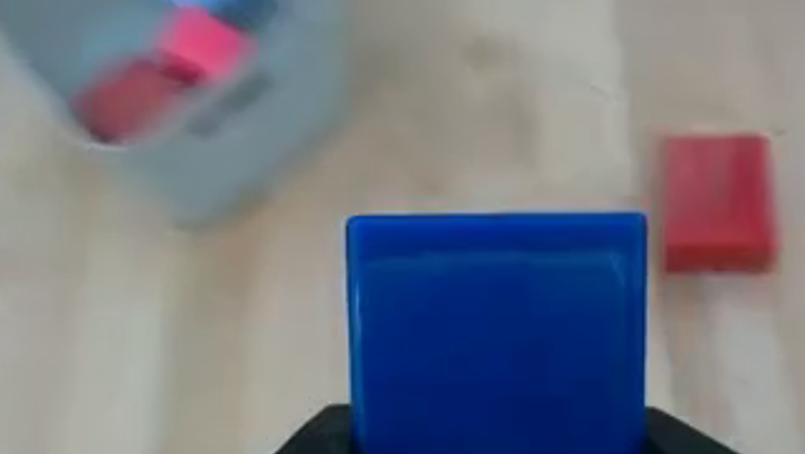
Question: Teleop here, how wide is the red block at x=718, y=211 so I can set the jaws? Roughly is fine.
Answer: 0.04 meters

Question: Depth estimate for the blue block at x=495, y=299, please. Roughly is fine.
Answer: 0.09 meters

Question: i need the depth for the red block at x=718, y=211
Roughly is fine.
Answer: 0.34 meters

